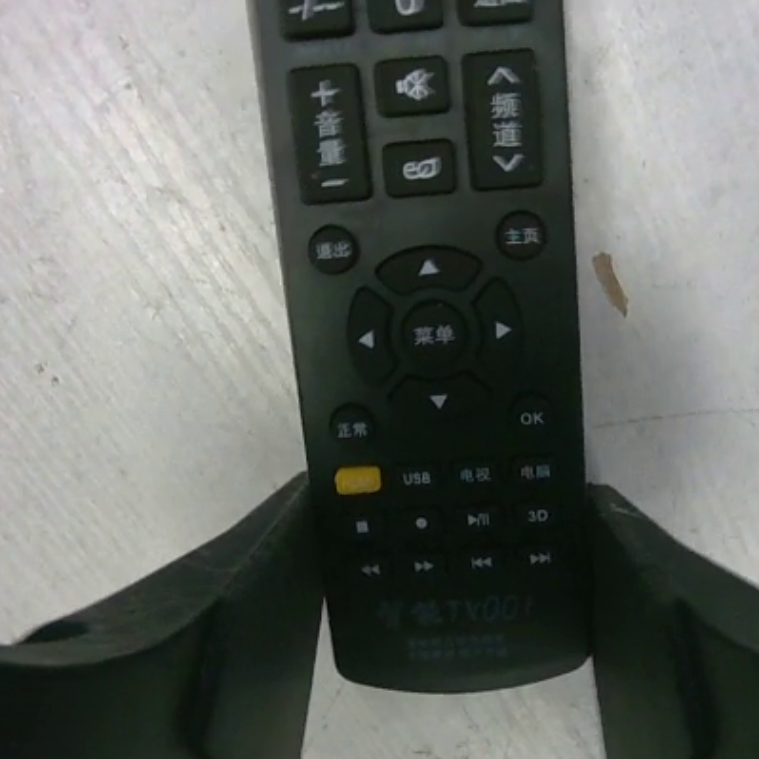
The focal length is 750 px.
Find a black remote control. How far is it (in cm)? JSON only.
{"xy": [411, 65], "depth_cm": 11.0}
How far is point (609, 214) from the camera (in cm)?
13.4
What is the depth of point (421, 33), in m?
0.110
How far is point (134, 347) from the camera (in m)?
0.142
